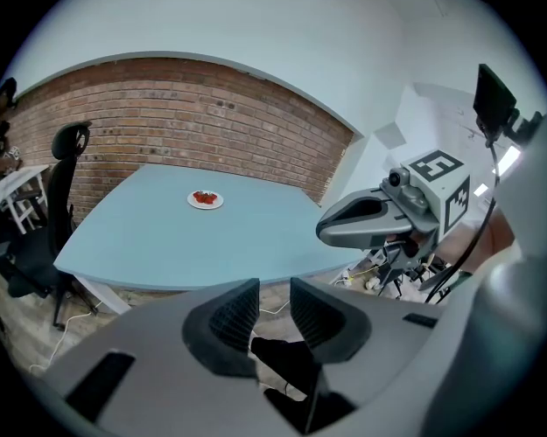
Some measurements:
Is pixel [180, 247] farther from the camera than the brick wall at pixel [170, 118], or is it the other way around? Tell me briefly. My answer is the brick wall at pixel [170, 118].
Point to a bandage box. I can't spot any bandage box.
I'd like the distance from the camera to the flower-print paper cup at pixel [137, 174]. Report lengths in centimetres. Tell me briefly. I don't see a flower-print paper cup.
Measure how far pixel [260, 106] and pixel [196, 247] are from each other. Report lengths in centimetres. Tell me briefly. approx 84.1cm
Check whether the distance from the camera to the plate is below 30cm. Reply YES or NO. NO
